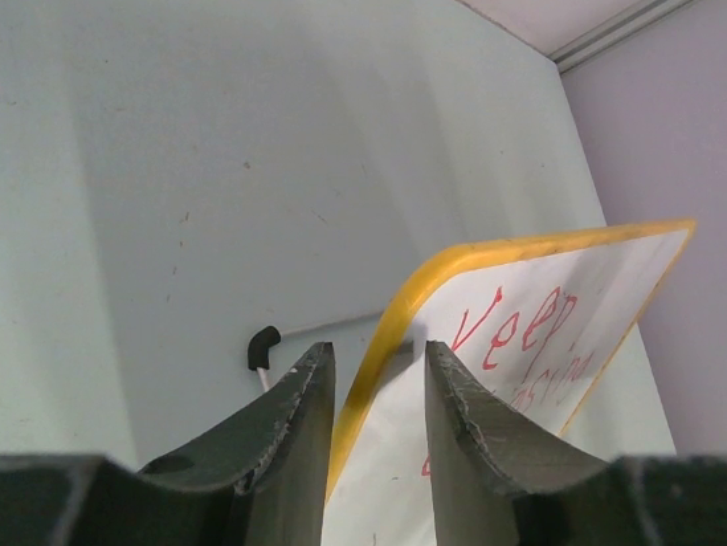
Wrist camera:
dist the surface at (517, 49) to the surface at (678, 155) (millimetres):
256
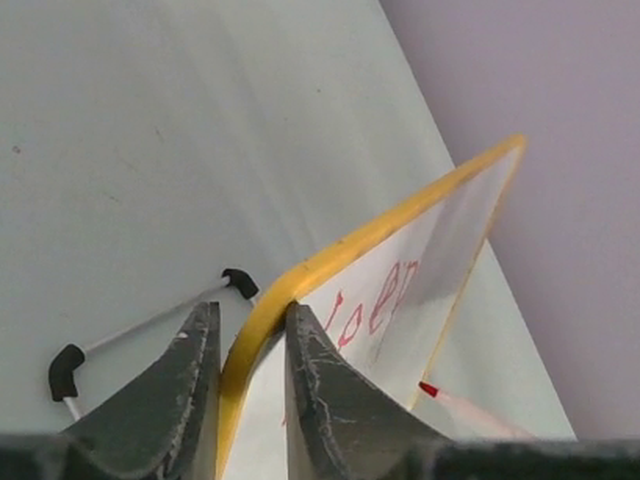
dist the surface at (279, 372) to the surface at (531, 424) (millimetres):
593
